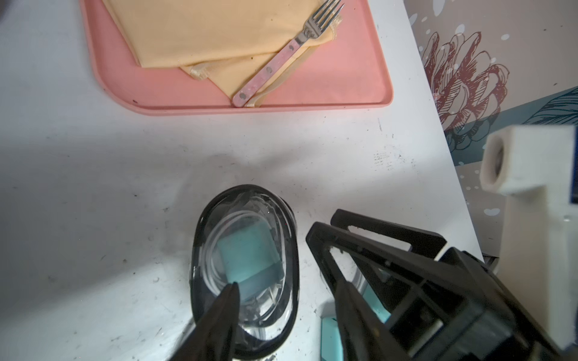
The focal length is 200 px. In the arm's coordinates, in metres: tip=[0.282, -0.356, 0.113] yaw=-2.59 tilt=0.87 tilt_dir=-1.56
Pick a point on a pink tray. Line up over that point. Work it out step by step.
Pink tray: pixel (342, 78)
Spot straight below the gripper: (228, 263)
Gap right in the picture ≈ 0.148 m
Gap up in the picture ≈ 0.229 m
Picture right, in the arm's axes = (cos(yaw), sin(yaw)) = (cos(-2.59), sin(-2.59)) = (-0.852, -0.524)
Picture up, in the arm's axes = (-sin(yaw), cos(yaw)) = (0.524, -0.852)
Move = gap right × picture right + gap up × picture up = 0.148 × (-0.852, -0.524) + 0.229 × (0.524, -0.852) = (-0.006, -0.273) m
Target = tip + move = (0.282, -0.356) + (-0.006, -0.273) = (0.276, -0.629) m
Distance to move = √((-0.006)² + (-0.273)²) = 0.273 m
Lined up already (within 0.02 m)? 0.273 ≥ 0.02, so no
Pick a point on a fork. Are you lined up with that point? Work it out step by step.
Fork: pixel (320, 20)
Spot straight below the gripper: (228, 263)
Gap right in the picture ≈ 0.099 m
Gap up in the picture ≈ 0.287 m
Picture right, in the arm's axes = (cos(yaw), sin(yaw)) = (cos(-2.59), sin(-2.59)) = (-0.852, -0.524)
Picture up, in the arm's axes = (-sin(yaw), cos(yaw)) = (0.524, -0.852)
Move = gap right × picture right + gap up × picture up = 0.099 × (-0.852, -0.524) + 0.287 × (0.524, -0.852) = (0.066, -0.296) m
Target = tip + move = (0.282, -0.356) + (0.066, -0.296) = (0.348, -0.652) m
Distance to move = √(0.066² + (-0.296)²) = 0.303 m
Lined up (within 0.02 m)? 0.303 ≥ 0.02, so no
